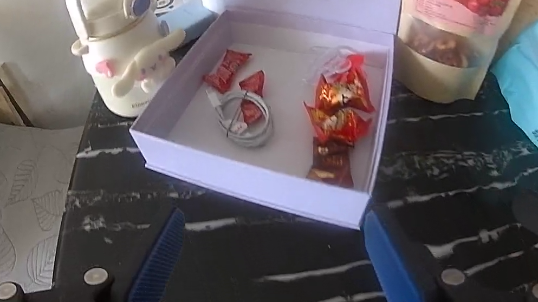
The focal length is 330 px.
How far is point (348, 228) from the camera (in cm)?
27.0
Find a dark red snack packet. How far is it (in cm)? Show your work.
Position in the image: (342, 126)
Endpoints: (311, 123), (369, 129)
Apparent size = √((369 − 311)² + (129 − 123)²) = 58 px
Physical size ≈ 5.8 cm
Depth = focal length × physical size / apparent size = 330 × 5.8 / 58 = 33.0 cm
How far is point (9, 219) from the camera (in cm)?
53.6
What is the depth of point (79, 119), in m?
0.798
